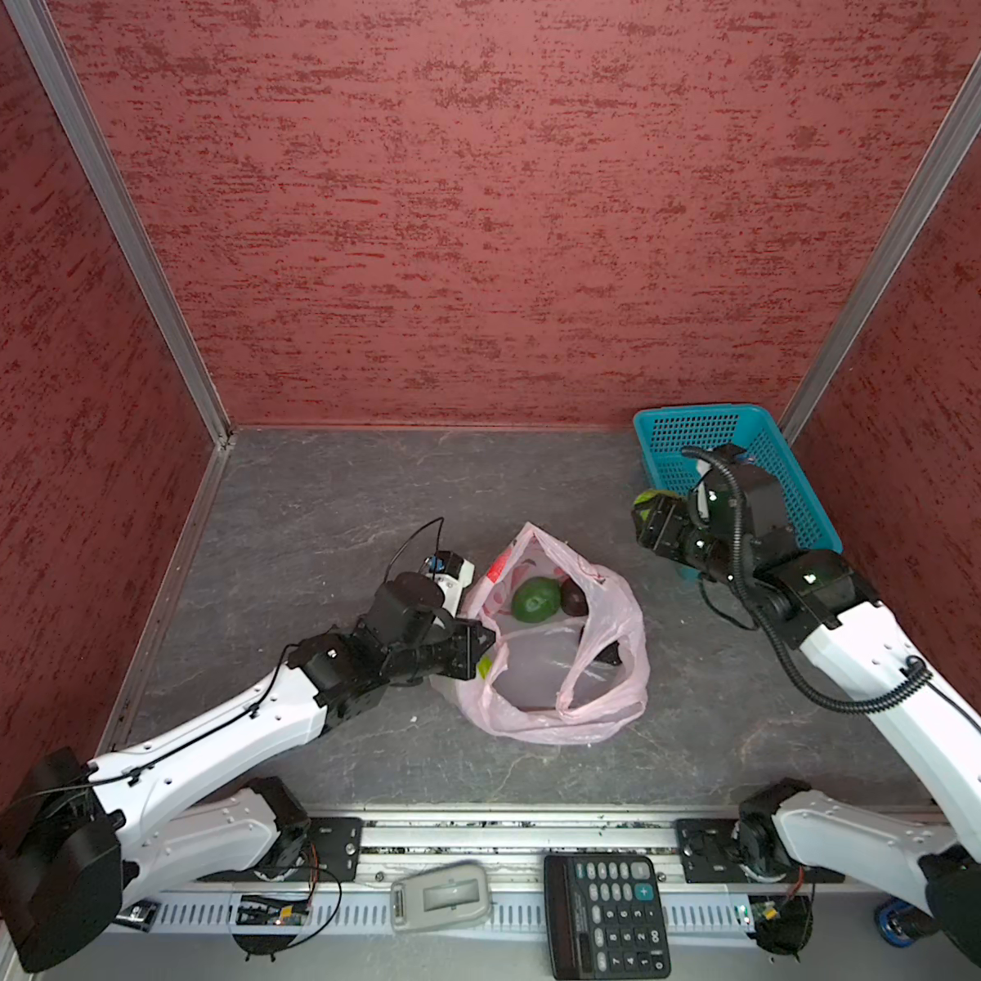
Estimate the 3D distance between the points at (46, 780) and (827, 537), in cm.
103.2
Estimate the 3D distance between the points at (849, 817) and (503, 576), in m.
0.43
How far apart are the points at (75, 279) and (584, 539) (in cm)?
88.3
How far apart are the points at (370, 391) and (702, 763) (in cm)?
86.7
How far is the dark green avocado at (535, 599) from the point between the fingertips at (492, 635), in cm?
16.1
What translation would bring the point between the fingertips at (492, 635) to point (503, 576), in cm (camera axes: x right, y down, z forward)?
1.4, -8.1, -1.9
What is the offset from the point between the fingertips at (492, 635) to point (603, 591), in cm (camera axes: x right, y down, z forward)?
14.9, -5.7, 0.6
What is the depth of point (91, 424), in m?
0.85
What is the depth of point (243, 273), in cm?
99.9
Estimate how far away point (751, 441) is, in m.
1.15
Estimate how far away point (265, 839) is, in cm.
62.1
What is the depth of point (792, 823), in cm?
62.4
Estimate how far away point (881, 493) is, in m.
1.00
